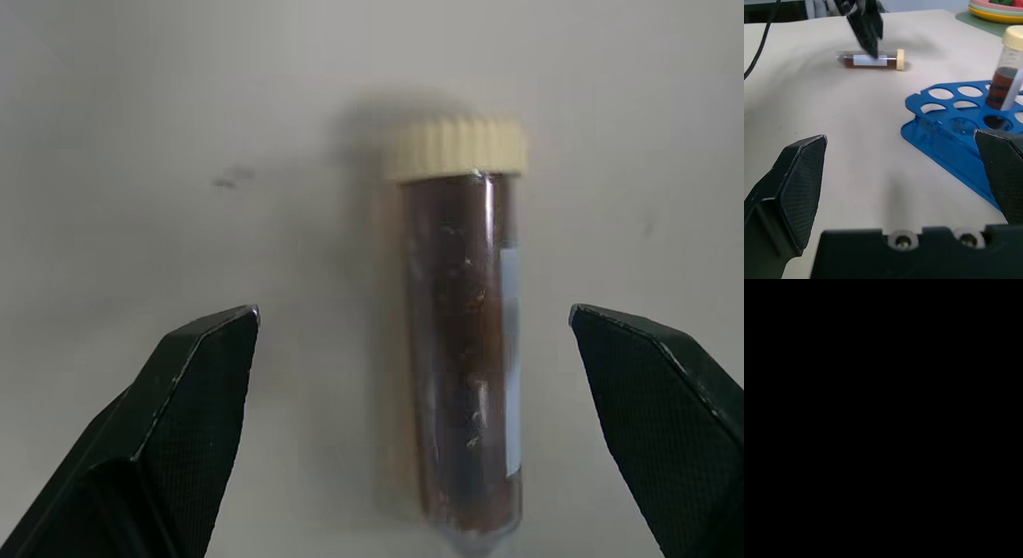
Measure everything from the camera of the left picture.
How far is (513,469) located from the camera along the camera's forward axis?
122 millimetres

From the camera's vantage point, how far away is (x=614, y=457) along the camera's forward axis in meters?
0.084

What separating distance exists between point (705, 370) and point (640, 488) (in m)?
0.024

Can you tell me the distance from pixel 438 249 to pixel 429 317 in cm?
1.7

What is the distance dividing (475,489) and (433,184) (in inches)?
3.10

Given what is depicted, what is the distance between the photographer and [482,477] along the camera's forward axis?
0.118 m

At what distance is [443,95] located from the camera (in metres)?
0.129

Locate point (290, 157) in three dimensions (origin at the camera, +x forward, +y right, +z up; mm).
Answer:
(132, -23, 35)

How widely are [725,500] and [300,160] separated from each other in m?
0.117

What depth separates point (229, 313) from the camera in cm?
9.5

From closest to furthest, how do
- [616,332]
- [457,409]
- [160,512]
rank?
[160,512] → [616,332] → [457,409]

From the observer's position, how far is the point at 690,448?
64 millimetres

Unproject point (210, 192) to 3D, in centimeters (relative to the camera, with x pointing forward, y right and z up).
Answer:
(13.6, -4.7, 2.6)

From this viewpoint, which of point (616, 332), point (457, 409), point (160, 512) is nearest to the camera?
point (160, 512)

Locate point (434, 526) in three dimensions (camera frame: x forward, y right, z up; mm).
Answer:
(129, 18, -70)

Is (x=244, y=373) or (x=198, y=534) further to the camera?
(x=244, y=373)

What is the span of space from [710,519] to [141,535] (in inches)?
2.94

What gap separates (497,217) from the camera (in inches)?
4.43

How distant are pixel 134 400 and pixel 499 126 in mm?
98

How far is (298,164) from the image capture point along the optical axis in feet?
0.433

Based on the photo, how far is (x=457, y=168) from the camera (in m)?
0.108

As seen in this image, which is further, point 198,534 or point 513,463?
point 513,463

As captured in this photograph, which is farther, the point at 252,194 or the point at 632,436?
the point at 252,194
